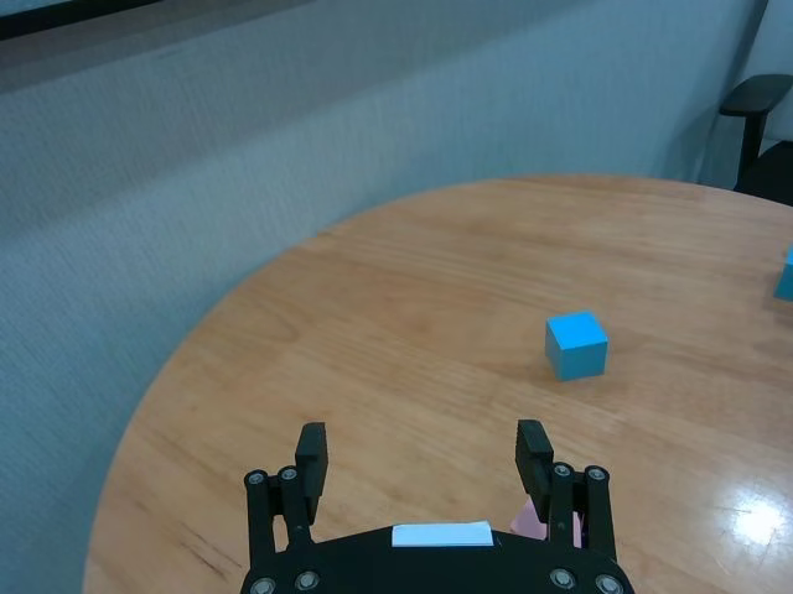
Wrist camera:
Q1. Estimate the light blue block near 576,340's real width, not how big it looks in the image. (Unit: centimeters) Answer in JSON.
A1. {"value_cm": 4.2}

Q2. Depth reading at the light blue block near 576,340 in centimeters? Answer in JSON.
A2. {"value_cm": 30.6}

